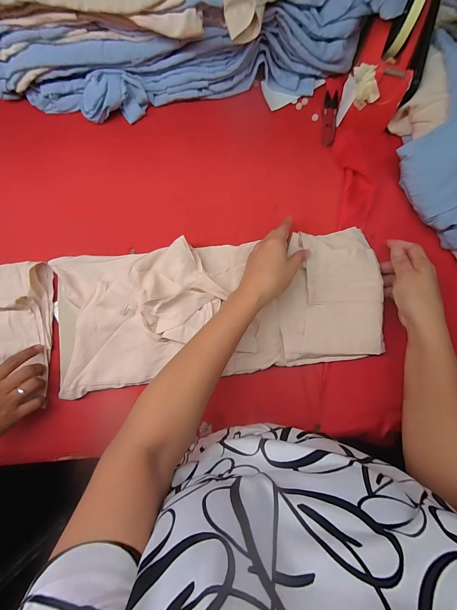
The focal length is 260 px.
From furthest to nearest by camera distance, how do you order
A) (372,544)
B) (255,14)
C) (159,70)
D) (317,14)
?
(159,70)
(317,14)
(255,14)
(372,544)

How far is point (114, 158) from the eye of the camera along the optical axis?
1.494 feet

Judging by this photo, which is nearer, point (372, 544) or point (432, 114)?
point (372, 544)

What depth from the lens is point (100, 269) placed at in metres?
0.42

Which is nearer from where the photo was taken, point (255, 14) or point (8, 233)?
point (255, 14)

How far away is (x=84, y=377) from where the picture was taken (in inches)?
15.73

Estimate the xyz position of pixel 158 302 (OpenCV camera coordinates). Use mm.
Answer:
(-100, -4, 374)

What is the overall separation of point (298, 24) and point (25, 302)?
22.82 inches

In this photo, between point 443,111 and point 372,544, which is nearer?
point 372,544

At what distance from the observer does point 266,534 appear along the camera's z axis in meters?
0.19

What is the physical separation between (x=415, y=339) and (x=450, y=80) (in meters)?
0.36

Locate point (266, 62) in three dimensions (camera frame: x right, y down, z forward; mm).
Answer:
(62, -396, 429)

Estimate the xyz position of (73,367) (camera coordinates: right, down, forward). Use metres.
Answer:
(-0.237, 0.096, 0.403)

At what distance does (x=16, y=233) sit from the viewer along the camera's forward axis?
45.2cm

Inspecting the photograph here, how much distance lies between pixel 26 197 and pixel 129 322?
29.0 cm

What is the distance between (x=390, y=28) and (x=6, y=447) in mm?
811

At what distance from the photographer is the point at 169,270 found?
1.311 feet

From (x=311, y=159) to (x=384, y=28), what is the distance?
192mm

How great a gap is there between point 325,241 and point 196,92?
332 millimetres

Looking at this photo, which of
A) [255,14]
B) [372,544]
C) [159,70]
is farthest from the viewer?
[159,70]

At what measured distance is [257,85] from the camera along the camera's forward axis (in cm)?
45.4

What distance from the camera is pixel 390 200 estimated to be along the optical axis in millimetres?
431

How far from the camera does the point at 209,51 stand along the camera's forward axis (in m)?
0.41
